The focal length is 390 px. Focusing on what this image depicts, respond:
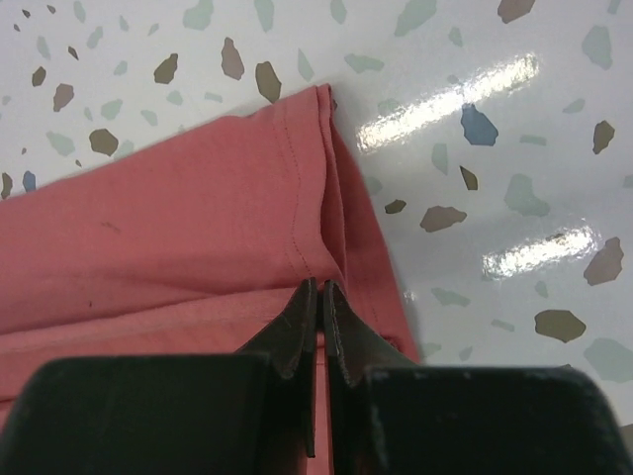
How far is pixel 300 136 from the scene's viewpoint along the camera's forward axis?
0.607 feet

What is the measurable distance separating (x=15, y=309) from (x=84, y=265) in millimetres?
75

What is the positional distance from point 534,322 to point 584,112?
0.310 feet

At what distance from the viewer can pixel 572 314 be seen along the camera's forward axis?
177 mm

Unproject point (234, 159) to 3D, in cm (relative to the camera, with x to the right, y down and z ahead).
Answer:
(-4.6, -4.3, 20.1)

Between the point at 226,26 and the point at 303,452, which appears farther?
the point at 226,26

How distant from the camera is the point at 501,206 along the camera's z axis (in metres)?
0.18

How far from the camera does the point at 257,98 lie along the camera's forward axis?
0.20 metres

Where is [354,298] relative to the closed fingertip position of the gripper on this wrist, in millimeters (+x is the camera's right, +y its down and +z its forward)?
(17, 10, 47)

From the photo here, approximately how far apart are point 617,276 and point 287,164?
15.7 cm

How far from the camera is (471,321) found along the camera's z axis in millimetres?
191

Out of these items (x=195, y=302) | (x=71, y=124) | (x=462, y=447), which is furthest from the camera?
(x=71, y=124)

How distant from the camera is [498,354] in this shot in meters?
0.19

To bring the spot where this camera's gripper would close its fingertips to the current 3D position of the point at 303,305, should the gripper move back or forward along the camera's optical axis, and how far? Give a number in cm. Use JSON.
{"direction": "back", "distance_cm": 3.6}

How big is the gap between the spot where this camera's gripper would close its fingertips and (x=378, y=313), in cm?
5.7

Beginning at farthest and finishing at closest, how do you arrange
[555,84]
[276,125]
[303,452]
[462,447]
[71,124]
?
[71,124], [276,125], [555,84], [303,452], [462,447]

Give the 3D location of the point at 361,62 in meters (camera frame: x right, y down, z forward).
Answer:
(0.017, -0.084, 0.180)

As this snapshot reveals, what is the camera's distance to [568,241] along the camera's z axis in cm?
17.1

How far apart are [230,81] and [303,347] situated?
16.4 centimetres

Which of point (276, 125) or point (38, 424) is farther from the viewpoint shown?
point (276, 125)

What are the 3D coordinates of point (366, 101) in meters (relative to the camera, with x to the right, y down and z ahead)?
(0.020, -0.067, 0.183)

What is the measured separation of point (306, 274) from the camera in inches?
7.50

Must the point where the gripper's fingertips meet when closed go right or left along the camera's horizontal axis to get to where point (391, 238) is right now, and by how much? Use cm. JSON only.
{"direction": "right", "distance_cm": 3.5}

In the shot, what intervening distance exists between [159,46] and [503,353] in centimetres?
24.0

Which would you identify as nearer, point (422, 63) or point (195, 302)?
point (422, 63)

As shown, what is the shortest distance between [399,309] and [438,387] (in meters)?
0.17

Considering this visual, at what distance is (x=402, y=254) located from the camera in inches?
7.63
